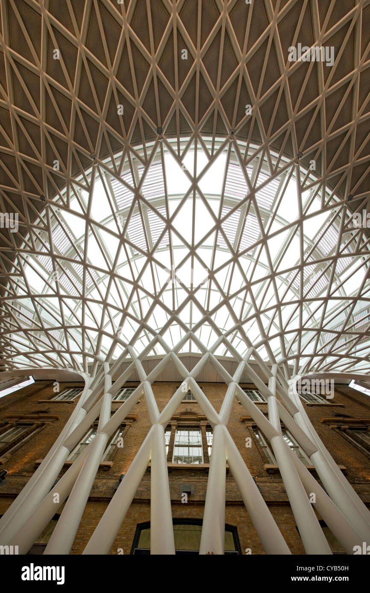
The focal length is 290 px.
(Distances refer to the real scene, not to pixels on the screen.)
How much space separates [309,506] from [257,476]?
7714mm

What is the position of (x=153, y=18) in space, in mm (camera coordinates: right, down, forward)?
(-1258, -11022, 11531)

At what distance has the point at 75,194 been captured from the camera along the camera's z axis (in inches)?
597

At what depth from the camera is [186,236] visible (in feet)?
76.0

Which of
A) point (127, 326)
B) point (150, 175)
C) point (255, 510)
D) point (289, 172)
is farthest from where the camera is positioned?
point (127, 326)

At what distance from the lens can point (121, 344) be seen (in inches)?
688

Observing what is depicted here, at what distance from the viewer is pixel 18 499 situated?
47.5ft

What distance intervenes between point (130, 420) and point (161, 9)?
23.3 metres

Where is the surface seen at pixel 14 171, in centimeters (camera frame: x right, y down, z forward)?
(-953, -702, 1633)

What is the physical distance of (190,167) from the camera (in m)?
18.5

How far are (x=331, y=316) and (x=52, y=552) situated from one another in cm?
2563

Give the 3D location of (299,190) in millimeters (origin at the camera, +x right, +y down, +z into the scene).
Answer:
(5918, -5520, 15102)

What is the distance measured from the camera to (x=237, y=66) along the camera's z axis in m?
12.2

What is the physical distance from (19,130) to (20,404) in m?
22.6

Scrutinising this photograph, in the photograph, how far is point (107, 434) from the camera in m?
12.8

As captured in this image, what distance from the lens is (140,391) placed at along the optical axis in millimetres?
14523

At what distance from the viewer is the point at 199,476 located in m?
16.5

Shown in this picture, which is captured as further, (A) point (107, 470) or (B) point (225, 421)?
(A) point (107, 470)

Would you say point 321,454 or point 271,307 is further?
point 271,307

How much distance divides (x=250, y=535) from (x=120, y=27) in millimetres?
22352

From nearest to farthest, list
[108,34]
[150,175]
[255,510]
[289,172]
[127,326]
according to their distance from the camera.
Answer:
[255,510] → [108,34] → [289,172] → [150,175] → [127,326]

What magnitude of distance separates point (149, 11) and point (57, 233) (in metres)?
15.4

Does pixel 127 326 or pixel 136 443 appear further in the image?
pixel 127 326
